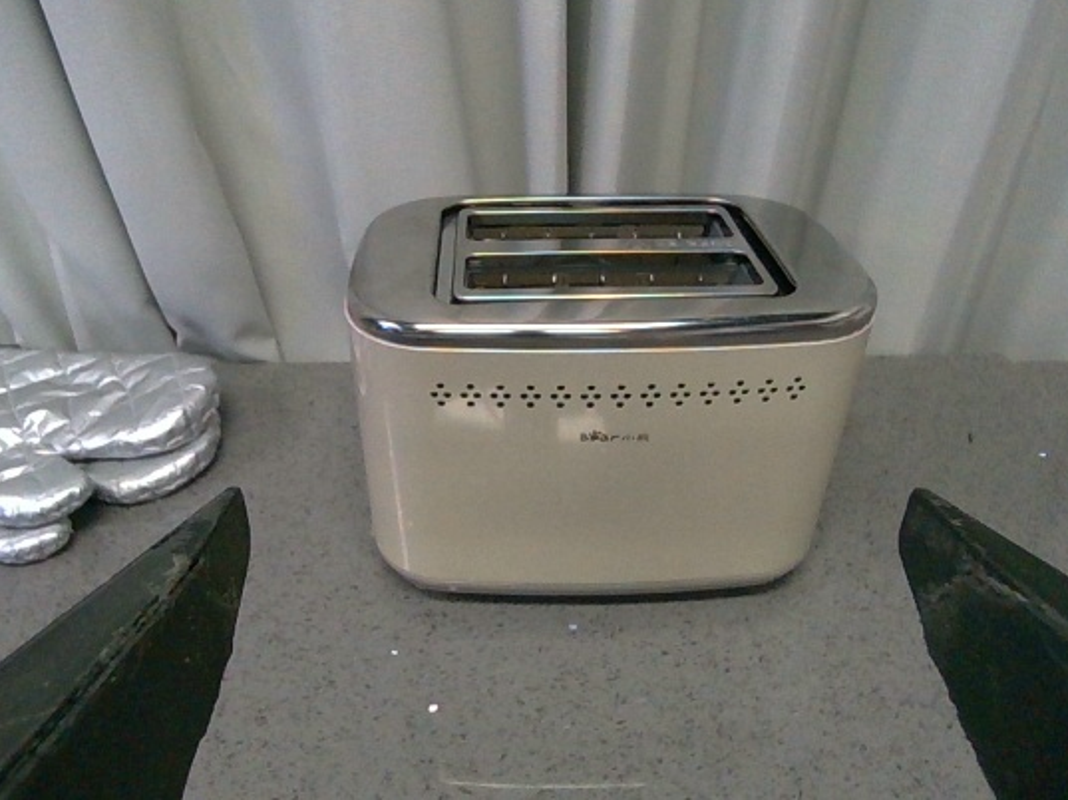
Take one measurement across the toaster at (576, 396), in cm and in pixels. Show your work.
Physical span ≈ 23.3 cm
Edges: (356, 396), (850, 396)
Span in the image = 850 - 356 = 494 px
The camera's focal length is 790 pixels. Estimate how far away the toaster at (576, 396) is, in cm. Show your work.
Depth = focal length × physical span / span in the image = 790 × 23.3 / 494 = 37.3 cm
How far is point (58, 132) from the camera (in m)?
0.53
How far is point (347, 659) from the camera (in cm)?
40.3
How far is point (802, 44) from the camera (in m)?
0.52
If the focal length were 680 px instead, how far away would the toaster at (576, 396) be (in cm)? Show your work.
Depth = focal length × physical span / span in the image = 680 × 23.3 / 494 = 32.1 cm
